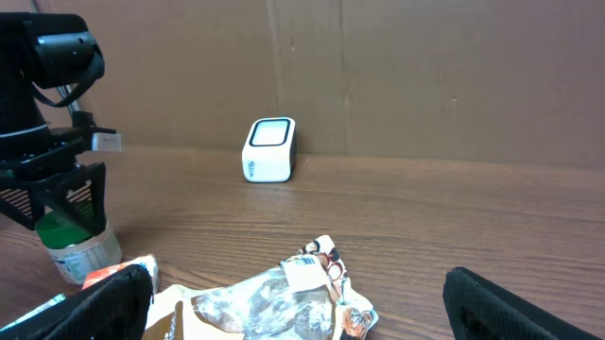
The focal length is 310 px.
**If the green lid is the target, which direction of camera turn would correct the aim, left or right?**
Left.

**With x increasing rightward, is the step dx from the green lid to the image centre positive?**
Yes.

